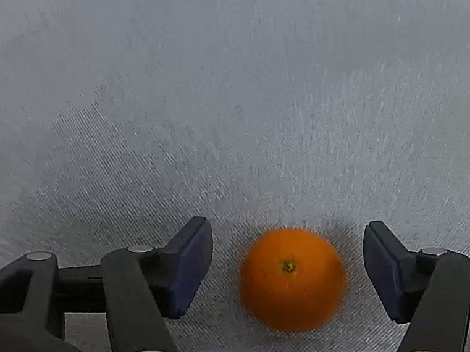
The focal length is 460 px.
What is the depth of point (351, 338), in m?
0.161
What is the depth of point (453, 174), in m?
0.201
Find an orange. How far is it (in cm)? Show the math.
Location: (294, 279)
Opposite edges: (240, 280), (346, 280)
Apparent size = 346 - 240 = 106 px
Physical size ~ 3.8 cm
Depth = focal length * physical size / apparent size = 460 * 3.8 / 106 = 16.5 cm
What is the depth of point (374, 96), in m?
0.225
